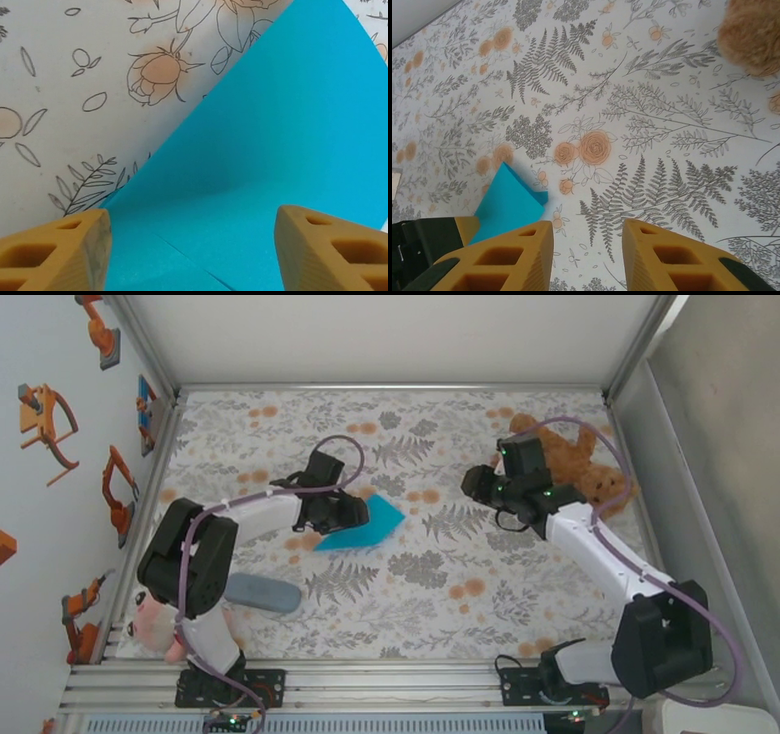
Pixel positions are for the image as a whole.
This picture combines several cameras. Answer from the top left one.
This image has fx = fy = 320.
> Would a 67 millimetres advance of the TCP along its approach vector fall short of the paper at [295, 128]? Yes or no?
no
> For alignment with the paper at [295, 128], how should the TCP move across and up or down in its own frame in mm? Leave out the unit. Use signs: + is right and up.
[40, 9]
